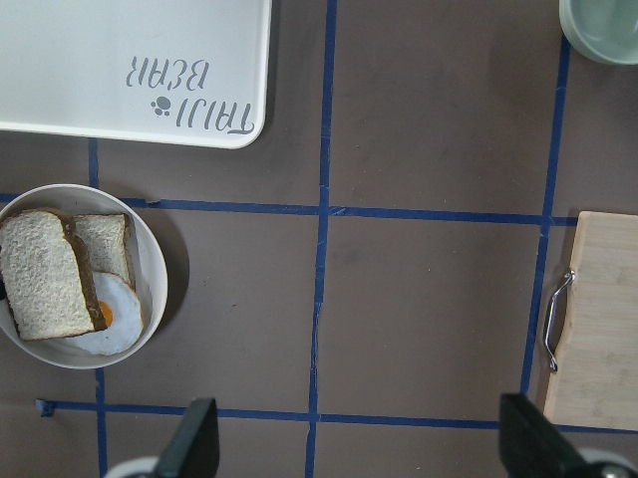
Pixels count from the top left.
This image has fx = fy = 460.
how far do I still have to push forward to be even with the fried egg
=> 12.8 inches
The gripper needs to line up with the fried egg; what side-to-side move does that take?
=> 8.9 inches left
